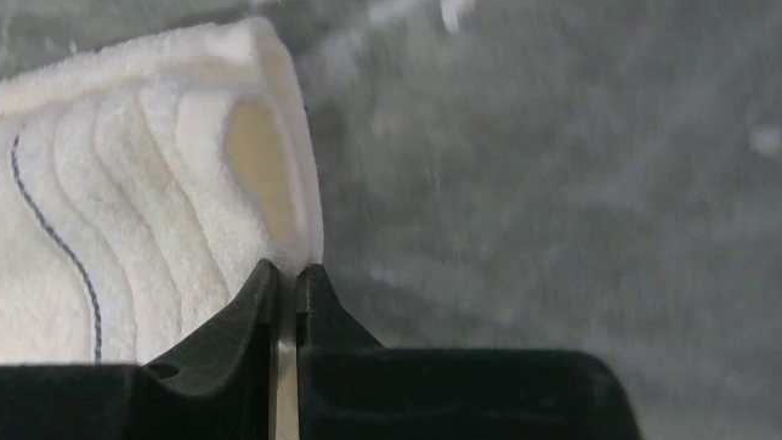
How far do the arm's fingertips sit from the nubby terry-cloth cream towel at [32, 226]? (Unit: cm) No need to be exact.
9
